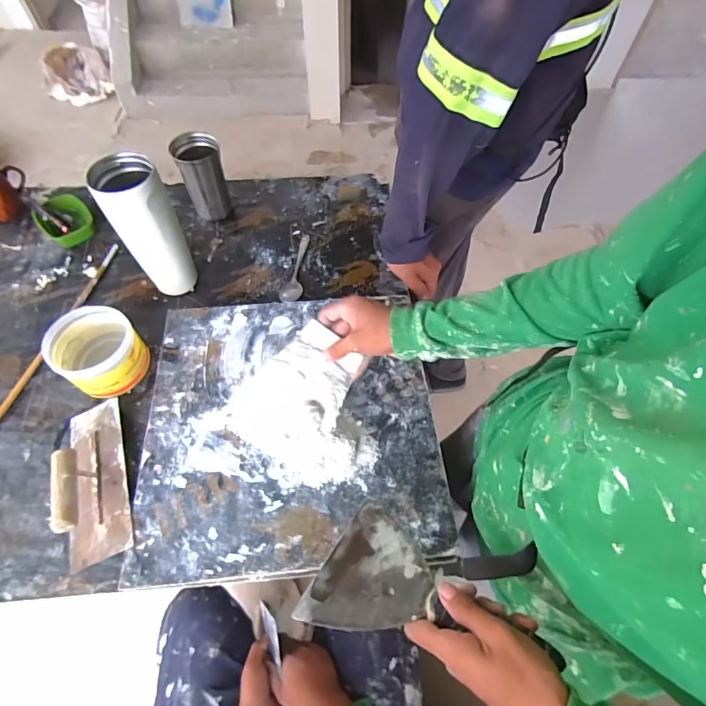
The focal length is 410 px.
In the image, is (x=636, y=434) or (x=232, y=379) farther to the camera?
(x=232, y=379)

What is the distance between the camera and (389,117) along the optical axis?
7.805 feet

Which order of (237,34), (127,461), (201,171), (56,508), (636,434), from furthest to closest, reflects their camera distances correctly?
1. (237,34)
2. (201,171)
3. (127,461)
4. (56,508)
5. (636,434)

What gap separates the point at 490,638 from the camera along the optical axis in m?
0.321

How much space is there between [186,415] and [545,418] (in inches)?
18.69

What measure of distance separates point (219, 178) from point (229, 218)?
0.285 feet

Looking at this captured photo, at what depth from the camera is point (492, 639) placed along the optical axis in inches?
12.58

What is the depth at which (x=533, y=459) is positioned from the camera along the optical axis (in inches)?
14.75

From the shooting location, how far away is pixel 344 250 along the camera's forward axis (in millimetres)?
797

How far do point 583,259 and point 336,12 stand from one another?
6.754 ft

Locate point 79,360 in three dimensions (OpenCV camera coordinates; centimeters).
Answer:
(-42.9, 1.1, 65.2)

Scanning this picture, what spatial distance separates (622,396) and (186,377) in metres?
0.558

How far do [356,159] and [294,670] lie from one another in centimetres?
218.1

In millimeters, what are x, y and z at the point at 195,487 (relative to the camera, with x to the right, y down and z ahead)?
(-207, 178, 548)

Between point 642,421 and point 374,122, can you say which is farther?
point 374,122

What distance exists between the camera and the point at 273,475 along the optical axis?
1.828ft

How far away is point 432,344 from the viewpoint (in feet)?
1.478

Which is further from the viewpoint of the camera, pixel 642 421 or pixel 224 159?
pixel 224 159

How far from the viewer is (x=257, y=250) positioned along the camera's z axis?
792mm

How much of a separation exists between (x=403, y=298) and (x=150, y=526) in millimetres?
504

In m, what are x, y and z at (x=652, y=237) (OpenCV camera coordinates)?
(0.212, -0.081, 0.293)

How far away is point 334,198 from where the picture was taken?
882mm

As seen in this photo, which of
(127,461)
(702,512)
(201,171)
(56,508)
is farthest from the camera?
(201,171)
